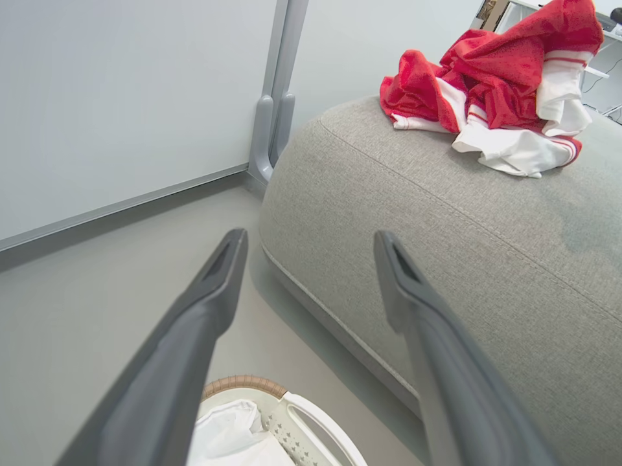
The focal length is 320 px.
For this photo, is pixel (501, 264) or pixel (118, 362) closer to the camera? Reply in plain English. Of pixel (501, 264) and pixel (118, 362), the one in front from the camera's view is pixel (501, 264).
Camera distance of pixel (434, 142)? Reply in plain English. Pixel (434, 142) lies at roughly 37 cm from the camera.
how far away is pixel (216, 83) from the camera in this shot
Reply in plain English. The camera sees pixel (216, 83) at a depth of 54 cm.
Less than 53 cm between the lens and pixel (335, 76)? No.
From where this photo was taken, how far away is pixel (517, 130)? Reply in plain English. In this image, the depth of pixel (517, 130) is roughly 35 cm.
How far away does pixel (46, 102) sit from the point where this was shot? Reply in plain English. The distance between the camera and pixel (46, 102) comes out to 37 cm.
